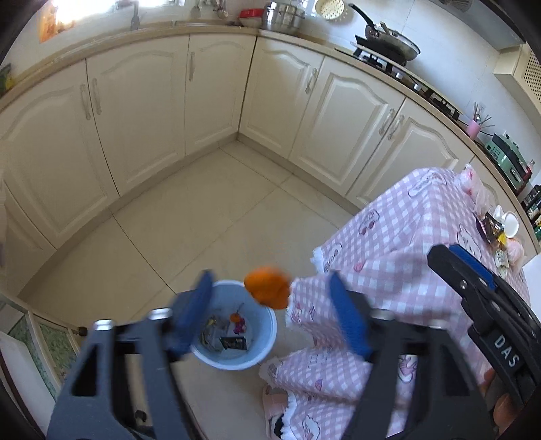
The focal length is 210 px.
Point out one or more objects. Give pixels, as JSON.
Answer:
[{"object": "blurred orange peel", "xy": [269, 286]}, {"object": "light blue bin", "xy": [237, 359]}]

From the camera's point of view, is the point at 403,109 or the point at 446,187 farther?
the point at 403,109

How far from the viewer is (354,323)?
77 mm

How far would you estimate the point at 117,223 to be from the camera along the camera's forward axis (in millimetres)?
814

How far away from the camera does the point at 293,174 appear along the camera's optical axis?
128.4 cm

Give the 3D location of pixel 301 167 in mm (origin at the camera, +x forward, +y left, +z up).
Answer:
(1216, -186, 313)

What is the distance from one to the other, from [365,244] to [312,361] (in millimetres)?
289

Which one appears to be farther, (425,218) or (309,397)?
(309,397)

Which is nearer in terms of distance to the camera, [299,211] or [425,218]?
[425,218]

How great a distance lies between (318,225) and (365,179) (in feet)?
1.161

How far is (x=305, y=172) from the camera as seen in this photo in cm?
122.1

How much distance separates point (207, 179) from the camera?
110.3 cm

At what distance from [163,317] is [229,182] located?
1093 millimetres

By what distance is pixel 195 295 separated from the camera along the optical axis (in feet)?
0.294

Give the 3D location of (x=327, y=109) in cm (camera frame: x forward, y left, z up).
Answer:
(89.9, -27.9, 54.1)

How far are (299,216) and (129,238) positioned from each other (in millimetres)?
858

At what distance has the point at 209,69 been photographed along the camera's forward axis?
767 millimetres

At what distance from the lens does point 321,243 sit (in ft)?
3.360
